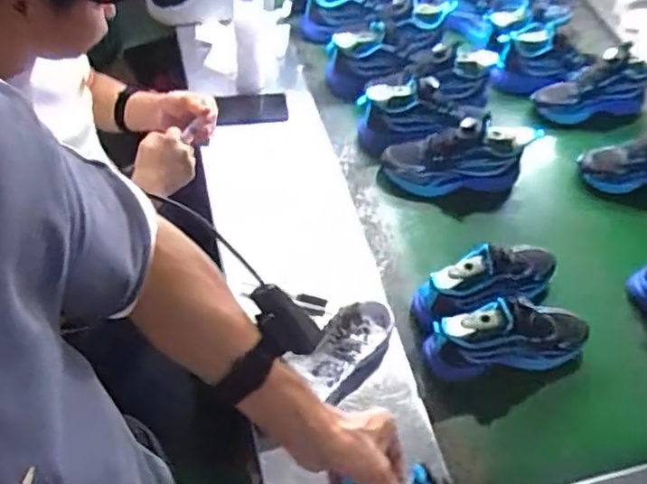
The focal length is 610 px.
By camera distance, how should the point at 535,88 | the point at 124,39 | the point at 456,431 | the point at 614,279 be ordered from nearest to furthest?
the point at 456,431, the point at 614,279, the point at 535,88, the point at 124,39

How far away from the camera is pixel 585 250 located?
42.68 inches

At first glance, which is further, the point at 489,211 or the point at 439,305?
the point at 489,211

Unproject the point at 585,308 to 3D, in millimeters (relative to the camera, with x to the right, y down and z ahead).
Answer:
(451, 115, 1052)

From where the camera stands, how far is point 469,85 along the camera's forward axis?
1223mm

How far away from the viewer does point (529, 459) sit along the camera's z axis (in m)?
0.86

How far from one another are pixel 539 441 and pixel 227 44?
3.492ft

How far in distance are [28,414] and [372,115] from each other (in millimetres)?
970

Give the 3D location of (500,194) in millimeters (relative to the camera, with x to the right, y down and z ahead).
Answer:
(328, -88, 1130)

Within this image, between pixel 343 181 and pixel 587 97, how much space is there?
557mm

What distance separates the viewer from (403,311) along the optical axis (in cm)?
96.4

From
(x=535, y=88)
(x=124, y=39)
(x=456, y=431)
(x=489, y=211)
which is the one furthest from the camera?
(x=124, y=39)

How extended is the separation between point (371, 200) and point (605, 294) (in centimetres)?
43.5

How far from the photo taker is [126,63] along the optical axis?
6.668ft

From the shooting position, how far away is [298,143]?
1.23 metres

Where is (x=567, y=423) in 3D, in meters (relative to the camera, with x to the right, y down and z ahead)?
(0.361, 0.270, 0.904)

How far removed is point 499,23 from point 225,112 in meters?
0.67

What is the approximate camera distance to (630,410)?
100.4 cm

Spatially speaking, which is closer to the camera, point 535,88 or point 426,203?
point 426,203

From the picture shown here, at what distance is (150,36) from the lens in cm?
195.7

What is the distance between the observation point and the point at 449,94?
1234mm

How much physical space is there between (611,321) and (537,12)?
73.7 cm

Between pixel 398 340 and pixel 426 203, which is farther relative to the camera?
pixel 426 203
